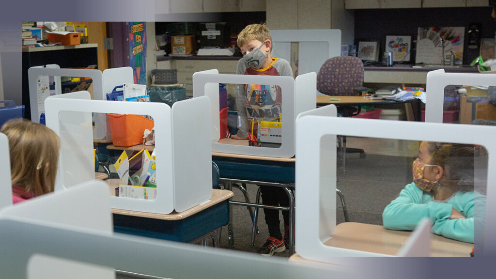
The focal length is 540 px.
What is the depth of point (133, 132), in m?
2.365
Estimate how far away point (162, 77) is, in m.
7.109
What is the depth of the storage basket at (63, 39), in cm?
512.1
